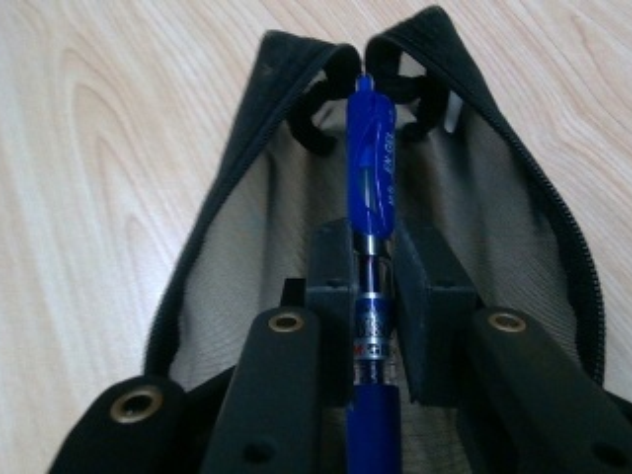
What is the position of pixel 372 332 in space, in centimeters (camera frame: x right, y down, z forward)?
(1.2, 2.1, 9.2)

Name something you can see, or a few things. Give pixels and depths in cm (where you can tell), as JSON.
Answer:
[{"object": "blue pen", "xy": [370, 168], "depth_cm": 11.0}, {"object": "pencil case", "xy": [237, 228]}]

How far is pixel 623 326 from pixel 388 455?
0.115 m

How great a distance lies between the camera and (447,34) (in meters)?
0.129

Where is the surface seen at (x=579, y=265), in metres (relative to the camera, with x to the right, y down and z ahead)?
(0.054, 0.006, 0.086)

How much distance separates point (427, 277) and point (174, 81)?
0.190 m

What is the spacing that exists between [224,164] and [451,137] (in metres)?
0.101

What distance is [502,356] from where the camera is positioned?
0.205ft

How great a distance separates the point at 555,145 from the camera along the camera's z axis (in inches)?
6.96

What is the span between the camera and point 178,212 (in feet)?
0.633

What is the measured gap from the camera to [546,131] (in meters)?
0.179

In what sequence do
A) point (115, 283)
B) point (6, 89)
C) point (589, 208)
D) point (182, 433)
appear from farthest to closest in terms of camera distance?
point (6, 89) > point (115, 283) > point (589, 208) > point (182, 433)

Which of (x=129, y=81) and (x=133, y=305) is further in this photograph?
(x=129, y=81)

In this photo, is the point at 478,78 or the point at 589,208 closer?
the point at 478,78

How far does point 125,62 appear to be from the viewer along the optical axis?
0.753 feet

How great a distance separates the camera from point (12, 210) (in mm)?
207

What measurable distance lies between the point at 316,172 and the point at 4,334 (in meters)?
0.150

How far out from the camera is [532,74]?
0.624 feet
